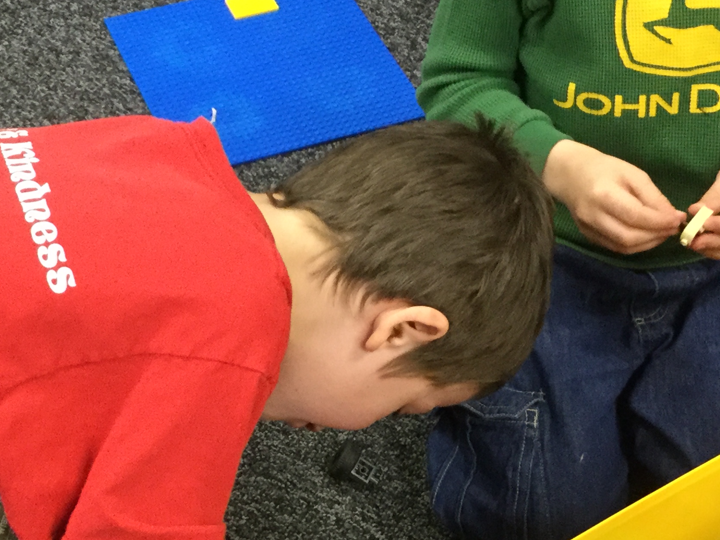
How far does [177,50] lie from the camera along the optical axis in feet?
4.61

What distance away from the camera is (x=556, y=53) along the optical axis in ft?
3.18

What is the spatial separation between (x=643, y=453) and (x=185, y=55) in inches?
27.6

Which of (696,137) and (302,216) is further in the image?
(696,137)

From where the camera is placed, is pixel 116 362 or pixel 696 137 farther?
pixel 696 137

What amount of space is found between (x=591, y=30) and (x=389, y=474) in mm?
416

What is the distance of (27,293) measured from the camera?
63 centimetres

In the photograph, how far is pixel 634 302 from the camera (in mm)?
1019

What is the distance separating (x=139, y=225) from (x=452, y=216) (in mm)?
179

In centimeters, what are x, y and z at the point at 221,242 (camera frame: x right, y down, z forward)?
(-8, -2, 66)

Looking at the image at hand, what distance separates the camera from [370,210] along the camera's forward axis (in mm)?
702

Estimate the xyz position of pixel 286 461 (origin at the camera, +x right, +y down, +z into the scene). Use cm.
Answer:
(-7, 17, 108)

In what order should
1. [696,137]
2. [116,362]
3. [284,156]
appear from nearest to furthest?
[116,362] → [696,137] → [284,156]

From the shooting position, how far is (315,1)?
1.50m

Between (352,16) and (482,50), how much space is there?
528 millimetres

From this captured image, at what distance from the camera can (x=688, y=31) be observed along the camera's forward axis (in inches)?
36.8

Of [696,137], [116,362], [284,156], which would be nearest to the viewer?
[116,362]

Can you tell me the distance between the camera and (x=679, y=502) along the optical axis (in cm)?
89

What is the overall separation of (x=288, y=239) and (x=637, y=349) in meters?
0.42

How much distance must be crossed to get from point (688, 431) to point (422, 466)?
23 cm

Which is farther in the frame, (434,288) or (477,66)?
(477,66)

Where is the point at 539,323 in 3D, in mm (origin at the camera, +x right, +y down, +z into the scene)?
(111, 34, 758)

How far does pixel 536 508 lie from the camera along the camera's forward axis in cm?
98
